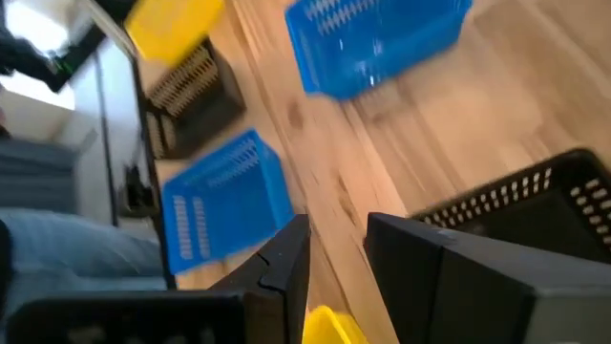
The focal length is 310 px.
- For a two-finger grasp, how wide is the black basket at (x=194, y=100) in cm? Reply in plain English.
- The real width of the black basket at (x=194, y=100) is roughly 11.0 cm.
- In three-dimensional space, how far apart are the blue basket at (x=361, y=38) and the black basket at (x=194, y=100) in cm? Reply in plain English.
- The blue basket at (x=361, y=38) and the black basket at (x=194, y=100) sit about 26.3 cm from each other.
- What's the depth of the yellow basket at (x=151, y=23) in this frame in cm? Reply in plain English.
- The yellow basket at (x=151, y=23) lies at roughly 50.8 cm from the camera.
